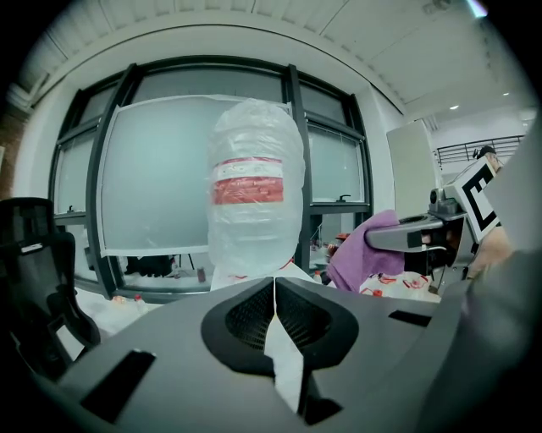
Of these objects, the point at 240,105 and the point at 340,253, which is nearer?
the point at 340,253

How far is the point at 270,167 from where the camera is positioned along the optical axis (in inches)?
10.35

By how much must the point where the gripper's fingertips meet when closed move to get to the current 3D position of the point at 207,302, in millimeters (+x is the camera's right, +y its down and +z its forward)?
(-48, 0, -46)

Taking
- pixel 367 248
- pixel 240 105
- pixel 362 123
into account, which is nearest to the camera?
pixel 367 248

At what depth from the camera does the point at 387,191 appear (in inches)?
39.69

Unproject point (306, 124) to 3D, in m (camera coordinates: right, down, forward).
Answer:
(0.278, -0.752, 0.905)

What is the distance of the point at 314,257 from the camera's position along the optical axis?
1492 millimetres

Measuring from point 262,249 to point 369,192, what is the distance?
1.446 meters

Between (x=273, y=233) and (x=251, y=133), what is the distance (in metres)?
0.225

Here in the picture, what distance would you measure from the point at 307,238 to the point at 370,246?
0.817 metres

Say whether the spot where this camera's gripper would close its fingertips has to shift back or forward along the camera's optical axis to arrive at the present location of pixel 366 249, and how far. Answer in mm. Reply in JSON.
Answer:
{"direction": "forward", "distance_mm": 40}

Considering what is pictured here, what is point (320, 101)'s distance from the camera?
1117 mm

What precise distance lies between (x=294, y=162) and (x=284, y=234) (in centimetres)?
17.9

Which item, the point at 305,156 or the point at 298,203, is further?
the point at 305,156

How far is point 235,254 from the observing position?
265 millimetres

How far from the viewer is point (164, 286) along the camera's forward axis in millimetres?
806

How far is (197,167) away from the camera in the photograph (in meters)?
0.768

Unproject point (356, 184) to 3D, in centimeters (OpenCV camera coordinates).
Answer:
(91.2, -33.5, 121.3)

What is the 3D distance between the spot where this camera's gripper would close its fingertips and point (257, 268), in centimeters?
19.0

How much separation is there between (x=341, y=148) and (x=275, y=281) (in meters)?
1.459

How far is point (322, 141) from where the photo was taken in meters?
1.051

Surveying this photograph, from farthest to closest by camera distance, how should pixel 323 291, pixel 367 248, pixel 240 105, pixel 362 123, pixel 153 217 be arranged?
pixel 362 123
pixel 153 217
pixel 240 105
pixel 367 248
pixel 323 291

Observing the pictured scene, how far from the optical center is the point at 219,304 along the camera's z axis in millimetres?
64

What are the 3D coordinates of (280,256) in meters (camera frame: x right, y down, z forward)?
(0.020, 0.100, 0.301)

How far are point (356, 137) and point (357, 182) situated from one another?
0.501m

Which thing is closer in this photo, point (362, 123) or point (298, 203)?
point (298, 203)

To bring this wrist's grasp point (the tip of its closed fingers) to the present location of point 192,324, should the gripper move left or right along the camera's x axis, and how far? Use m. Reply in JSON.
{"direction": "left", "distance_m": 0.046}
